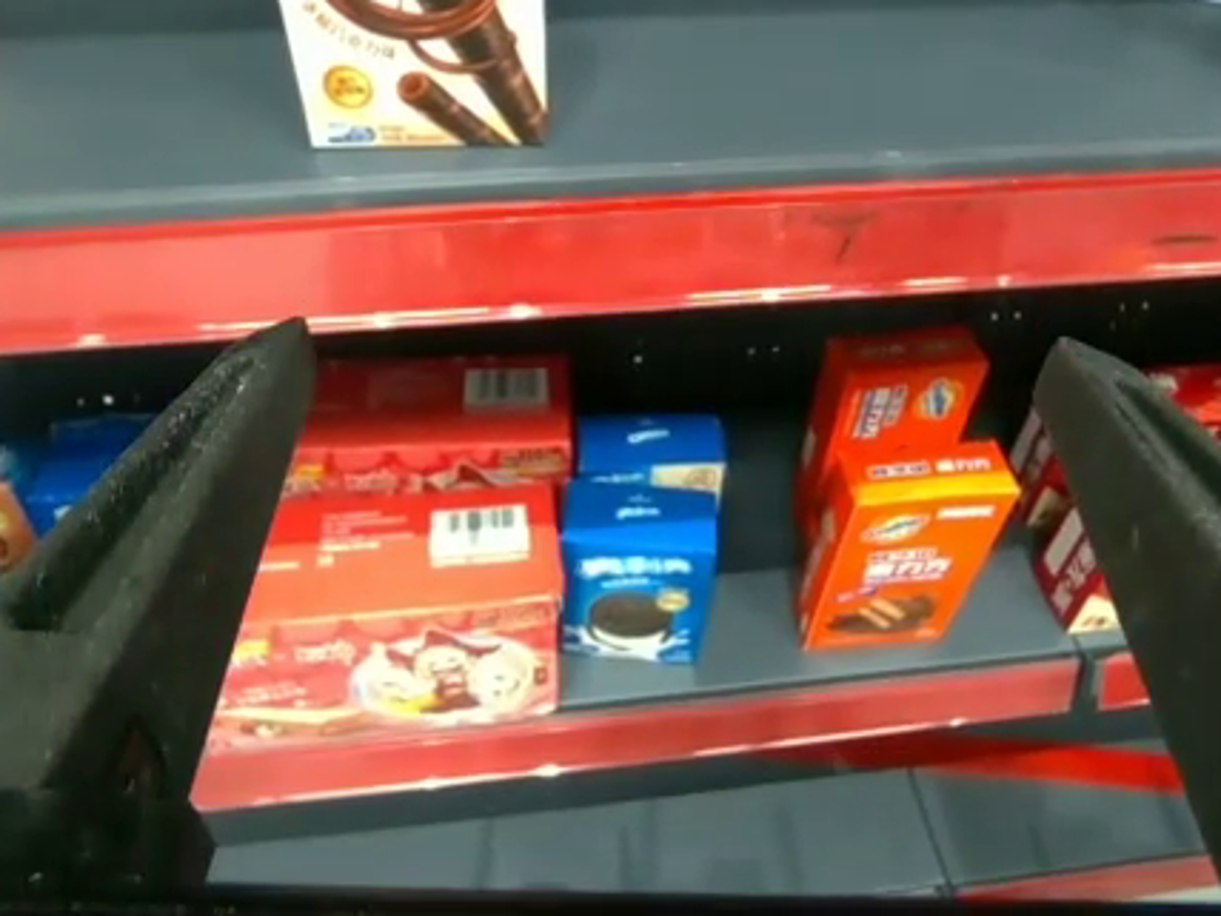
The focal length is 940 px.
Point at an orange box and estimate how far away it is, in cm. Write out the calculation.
Position in the image: (917, 503)
Edge pixels: (810, 550), (993, 540)
Size in the image = √((993 − 810)² + (550 − 540)²) = 183 px
Real size ≈ 11.3 cm
Distance = focal length × real size ÷ size in the image = 940 × 11.3 ÷ 183 = 58.0 cm
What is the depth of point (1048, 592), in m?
0.691
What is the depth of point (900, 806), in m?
0.896
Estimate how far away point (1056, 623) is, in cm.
67.8
